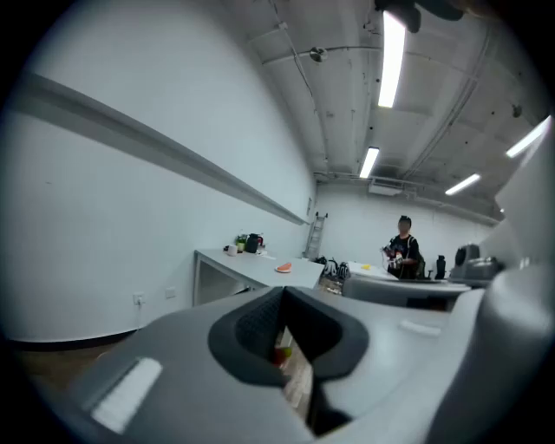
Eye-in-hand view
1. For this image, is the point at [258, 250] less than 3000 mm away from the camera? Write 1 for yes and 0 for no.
1
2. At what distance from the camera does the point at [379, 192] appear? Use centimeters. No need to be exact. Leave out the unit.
343
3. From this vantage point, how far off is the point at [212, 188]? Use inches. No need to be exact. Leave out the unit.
43
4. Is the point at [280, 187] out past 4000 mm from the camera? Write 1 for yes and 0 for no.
0
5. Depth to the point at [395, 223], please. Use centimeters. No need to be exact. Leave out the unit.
320
